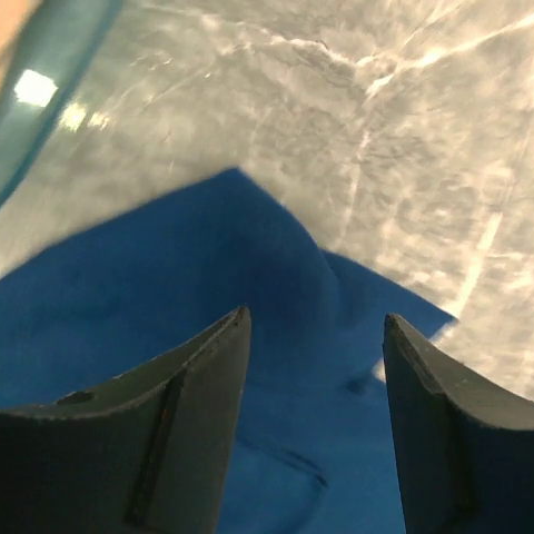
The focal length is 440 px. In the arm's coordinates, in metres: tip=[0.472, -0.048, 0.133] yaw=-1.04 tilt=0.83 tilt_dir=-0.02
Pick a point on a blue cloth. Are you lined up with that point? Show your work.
Blue cloth: at (128, 288)
Spot straight below the gripper: (230, 267)
Gap right in the picture ≈ -0.051 m
Gap up in the picture ≈ -0.006 m
Picture right, in the arm's axes = (cos(yaw), sin(yaw)) = (cos(-1.04), sin(-1.04)) = (0.506, -0.862)
Picture up, in the arm's axes = (-sin(yaw), cos(yaw)) = (0.862, 0.506)
Move = gap right · picture right + gap up · picture up = -0.051 · (0.506, -0.862) + (-0.006) · (0.862, 0.506) = (-0.031, 0.041) m
Goal = tip + move = (0.472, -0.048) + (-0.031, 0.041) = (0.441, -0.007) m
Distance to move = √((-0.031)² + 0.041²) = 0.051 m
Lined up (within 0.02 m)? 0.051 ≥ 0.02, so no
